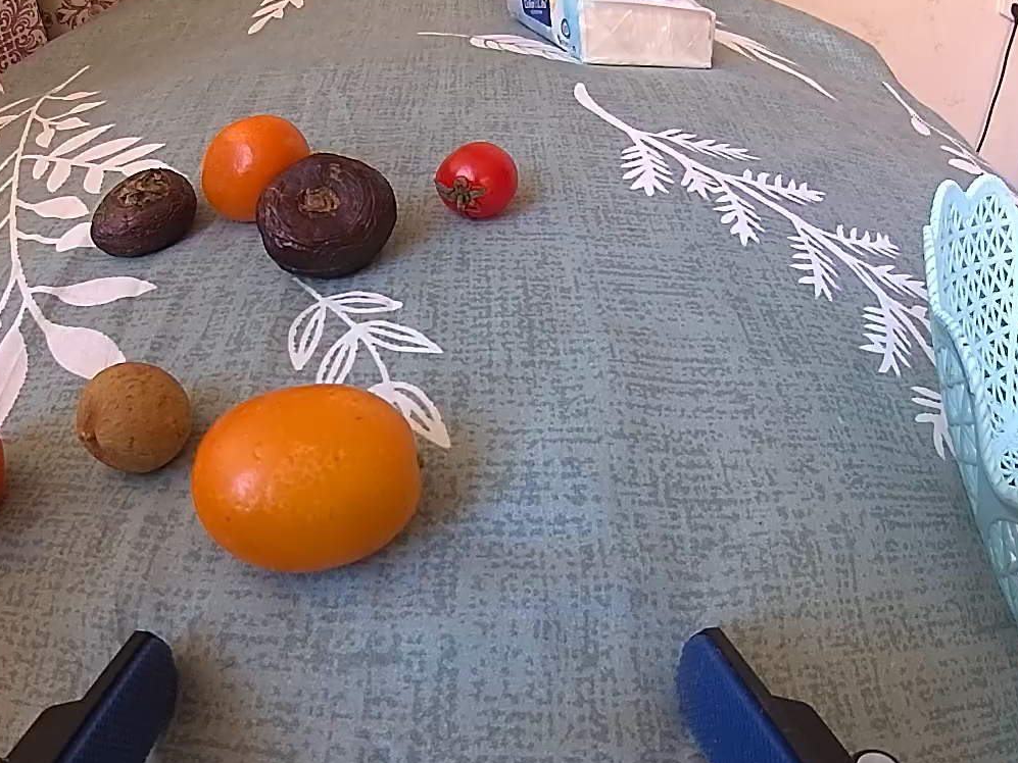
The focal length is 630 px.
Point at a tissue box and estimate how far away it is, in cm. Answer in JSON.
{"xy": [594, 14], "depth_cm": 26.5}
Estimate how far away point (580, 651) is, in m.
0.11
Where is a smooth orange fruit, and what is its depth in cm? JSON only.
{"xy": [305, 479], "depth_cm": 10.6}
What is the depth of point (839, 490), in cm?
12.8
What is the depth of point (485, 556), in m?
0.12
